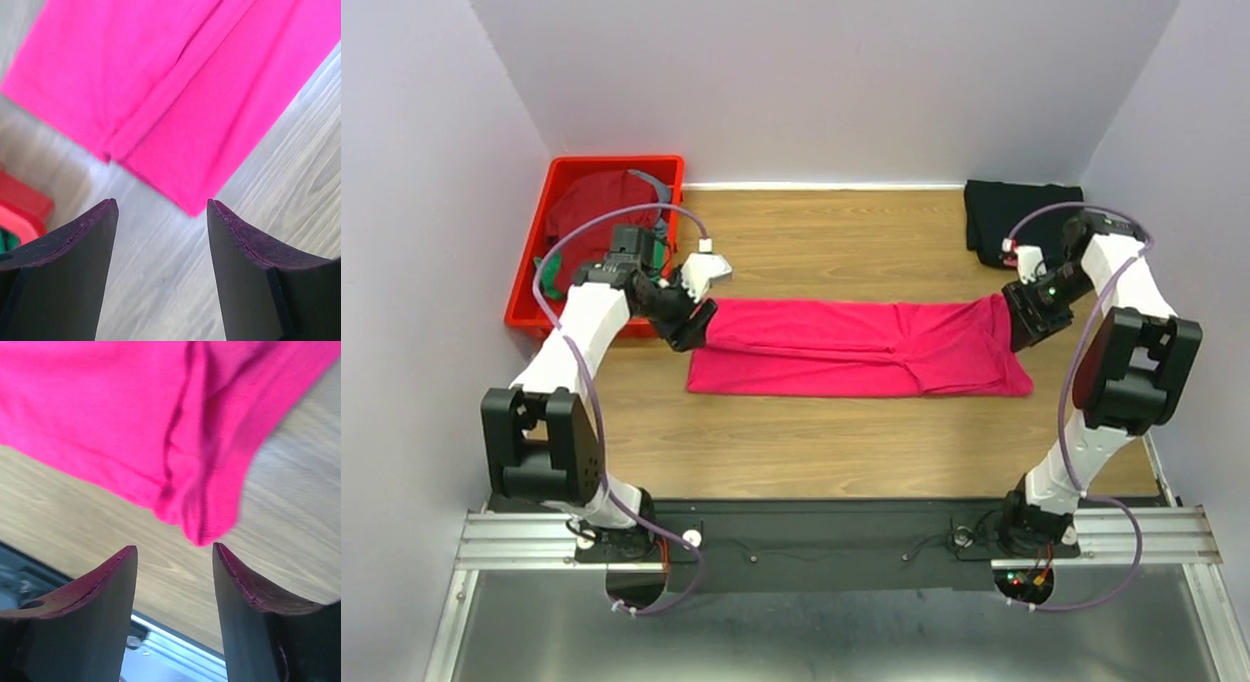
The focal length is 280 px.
Euclidean distance to the shirt at column 111, row 419 from fingertips - 10.8 cm
Euclidean distance to the metal rail at column 168, row 650 from fingertips - 32.2 cm
